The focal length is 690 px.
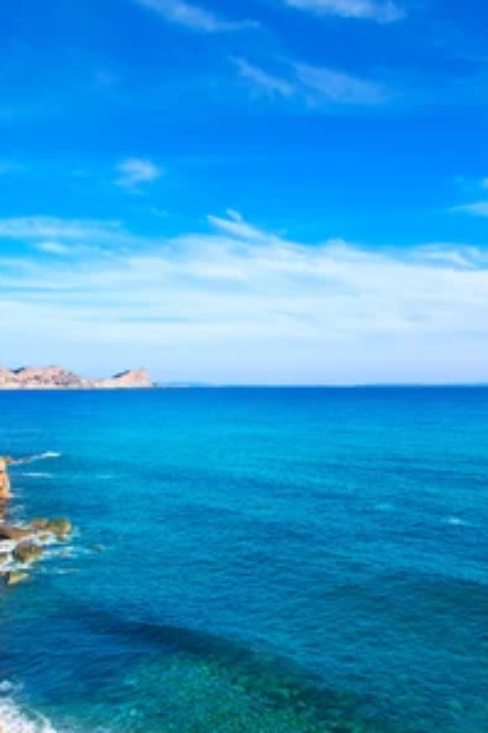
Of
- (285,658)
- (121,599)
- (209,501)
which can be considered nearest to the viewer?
(285,658)

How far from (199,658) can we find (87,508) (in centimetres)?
4172

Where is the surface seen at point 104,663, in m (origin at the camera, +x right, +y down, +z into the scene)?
(-7.55, 16.33, 36.72)

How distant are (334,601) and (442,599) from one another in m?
6.92

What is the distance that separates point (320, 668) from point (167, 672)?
799 centimetres

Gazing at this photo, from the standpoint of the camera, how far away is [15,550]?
57.8 meters

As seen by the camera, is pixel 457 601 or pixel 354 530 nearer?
pixel 457 601

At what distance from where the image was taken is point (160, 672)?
115 ft

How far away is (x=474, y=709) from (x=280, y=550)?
26331 mm

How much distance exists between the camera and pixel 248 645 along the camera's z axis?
37.1 metres

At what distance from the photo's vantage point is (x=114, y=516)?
71169 millimetres

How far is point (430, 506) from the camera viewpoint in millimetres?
66762

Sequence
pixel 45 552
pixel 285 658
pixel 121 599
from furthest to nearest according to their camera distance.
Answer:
1. pixel 45 552
2. pixel 121 599
3. pixel 285 658

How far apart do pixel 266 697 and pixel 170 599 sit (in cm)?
1464

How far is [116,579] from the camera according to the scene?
4934cm

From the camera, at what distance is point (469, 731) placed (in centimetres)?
2719

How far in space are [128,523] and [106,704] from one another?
116ft

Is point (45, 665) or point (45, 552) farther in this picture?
point (45, 552)

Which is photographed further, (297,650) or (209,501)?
(209,501)

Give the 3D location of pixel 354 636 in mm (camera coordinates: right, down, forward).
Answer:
(6267, 15616, 37381)

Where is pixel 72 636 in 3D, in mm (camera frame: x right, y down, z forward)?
(-10007, 16112, 40175)

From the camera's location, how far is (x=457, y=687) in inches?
1215

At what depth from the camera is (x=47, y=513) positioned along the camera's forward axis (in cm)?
7373
